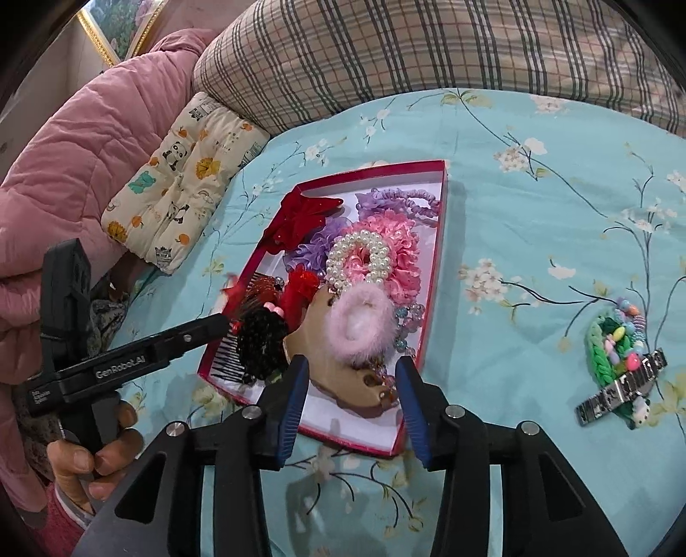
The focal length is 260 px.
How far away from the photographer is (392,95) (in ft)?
1.22

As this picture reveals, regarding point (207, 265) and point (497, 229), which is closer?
point (497, 229)

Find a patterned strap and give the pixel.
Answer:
(622, 386)

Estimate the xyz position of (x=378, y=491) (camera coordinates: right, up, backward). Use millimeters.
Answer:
(20, -129, -137)

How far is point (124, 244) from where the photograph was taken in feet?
1.37

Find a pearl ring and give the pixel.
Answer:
(359, 257)

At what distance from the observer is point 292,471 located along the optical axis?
16.1 cm

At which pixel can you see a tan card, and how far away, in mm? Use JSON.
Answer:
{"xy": [338, 363], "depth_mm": 178}

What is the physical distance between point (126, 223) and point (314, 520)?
1.987 ft

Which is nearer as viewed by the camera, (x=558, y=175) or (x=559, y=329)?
(x=559, y=329)

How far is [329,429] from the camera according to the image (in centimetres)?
18.1

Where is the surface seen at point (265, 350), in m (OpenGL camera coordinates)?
(-0.071, -0.049, -0.216)

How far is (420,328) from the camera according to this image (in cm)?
19.6

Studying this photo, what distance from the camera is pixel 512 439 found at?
0.07m

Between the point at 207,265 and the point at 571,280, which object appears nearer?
the point at 571,280

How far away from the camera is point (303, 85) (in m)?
0.40

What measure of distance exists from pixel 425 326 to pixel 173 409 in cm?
29.8

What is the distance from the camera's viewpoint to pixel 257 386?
22.8 centimetres

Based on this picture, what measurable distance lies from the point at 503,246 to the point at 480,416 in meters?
0.15

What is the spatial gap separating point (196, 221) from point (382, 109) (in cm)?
44.6
